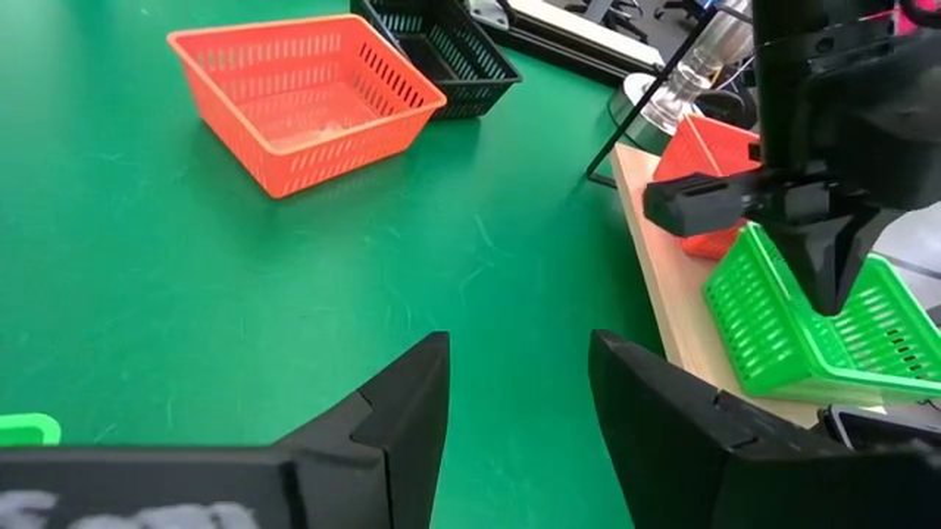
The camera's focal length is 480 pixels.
Prompt: camera image wise should i go up or down to be aiming at the orange basket located at (318, 103)
Response: Up

Prompt: How much does the wrist need to advance for the fingertips to be even with the orange basket located at (318, 103)? A rough figure will do.
Response: Approximately 308 mm

Prompt: how should the end effector move to reach the green basket located at (857, 357), relative to itself
A rough figure will do.
Response: Right by 282 mm / down by 133 mm / forward by 215 mm

Prompt: Relative to my gripper, is the orange basket located at (318, 103) on the left or the right?
Response: Left

